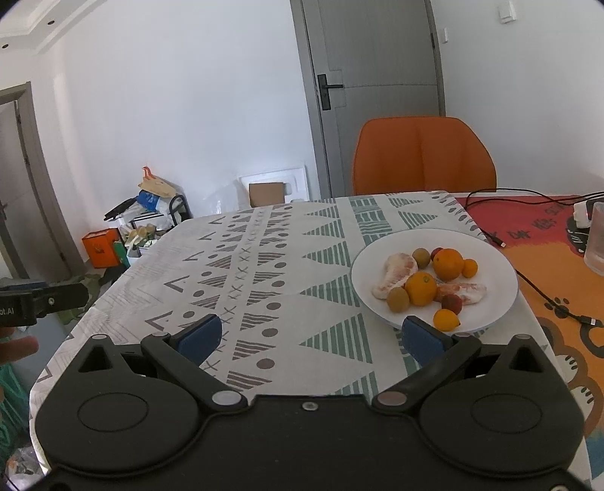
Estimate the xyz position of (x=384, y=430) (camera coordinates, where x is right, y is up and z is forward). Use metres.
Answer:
(0.015, -0.036, 0.046)

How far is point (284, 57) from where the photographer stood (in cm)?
146.5

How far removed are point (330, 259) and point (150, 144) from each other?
6.536 ft

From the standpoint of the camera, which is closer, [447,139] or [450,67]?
[447,139]

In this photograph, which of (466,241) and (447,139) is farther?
(447,139)

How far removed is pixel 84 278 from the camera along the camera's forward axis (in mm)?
2100

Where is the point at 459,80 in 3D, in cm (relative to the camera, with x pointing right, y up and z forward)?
(83.9, 95.9, 122.2)

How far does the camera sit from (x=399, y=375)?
0.793 feet

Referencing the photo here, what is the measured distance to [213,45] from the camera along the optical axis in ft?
4.66

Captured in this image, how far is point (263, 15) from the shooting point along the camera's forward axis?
131.2 cm

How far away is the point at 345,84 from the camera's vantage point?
1.52m

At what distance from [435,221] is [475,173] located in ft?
1.45

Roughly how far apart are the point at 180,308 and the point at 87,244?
8.452 feet

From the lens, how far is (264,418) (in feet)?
0.17

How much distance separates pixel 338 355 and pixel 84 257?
118.88 inches

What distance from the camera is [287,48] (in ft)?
4.69

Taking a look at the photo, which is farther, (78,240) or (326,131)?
(78,240)

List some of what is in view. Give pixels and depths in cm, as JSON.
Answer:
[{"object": "white plate", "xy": [494, 302], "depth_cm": 26.6}]
